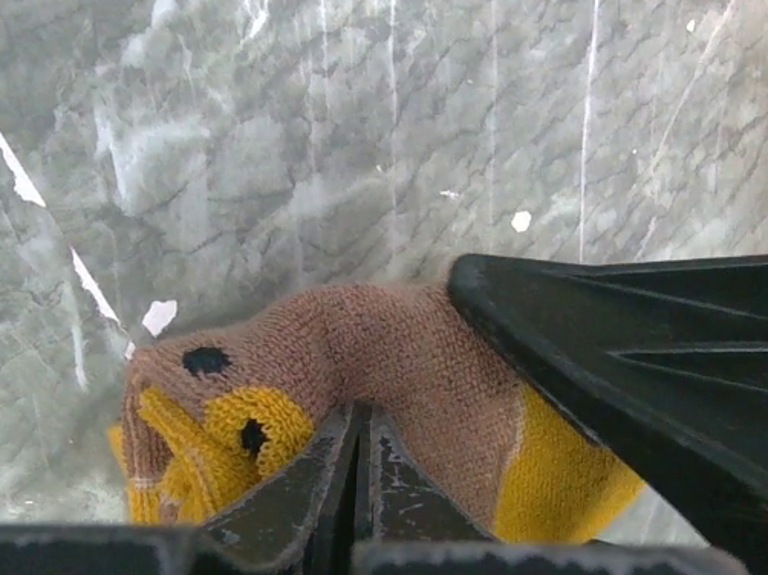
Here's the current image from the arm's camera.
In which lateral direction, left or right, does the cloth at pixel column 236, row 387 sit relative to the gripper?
Left.
